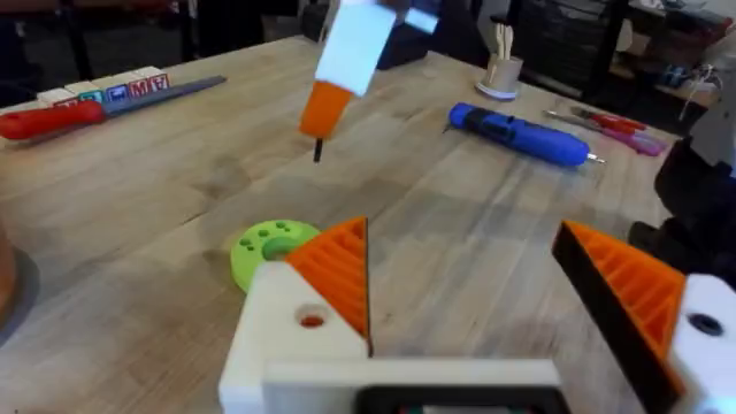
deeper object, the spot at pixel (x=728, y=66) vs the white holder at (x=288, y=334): The spot at pixel (x=728, y=66).
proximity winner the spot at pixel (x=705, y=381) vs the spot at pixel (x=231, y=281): The spot at pixel (x=705, y=381).
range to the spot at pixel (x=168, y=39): 289.5 cm.
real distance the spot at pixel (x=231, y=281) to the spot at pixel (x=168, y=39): 308.9 cm.
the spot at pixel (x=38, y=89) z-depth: 130.5 cm.
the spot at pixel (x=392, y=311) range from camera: 35.8 cm.
